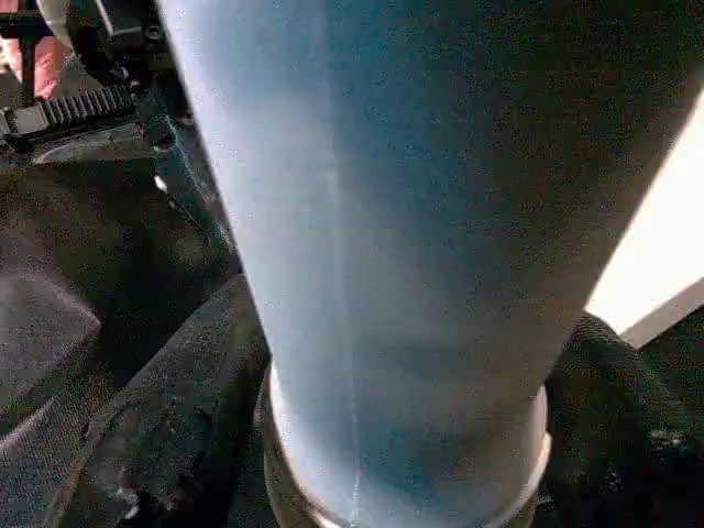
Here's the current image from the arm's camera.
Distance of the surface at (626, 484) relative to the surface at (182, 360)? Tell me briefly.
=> Estimated: 7.1 cm.
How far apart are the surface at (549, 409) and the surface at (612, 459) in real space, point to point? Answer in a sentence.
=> It's about 1.3 cm.
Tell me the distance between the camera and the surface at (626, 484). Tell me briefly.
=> Estimated at 6.2 cm.
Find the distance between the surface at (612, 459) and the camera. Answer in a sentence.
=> I'd estimate 6.5 cm.
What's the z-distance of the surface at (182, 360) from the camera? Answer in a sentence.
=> The surface at (182, 360) sits about 7.3 cm away.
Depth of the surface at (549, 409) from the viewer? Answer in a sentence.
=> It's 7.6 cm away.
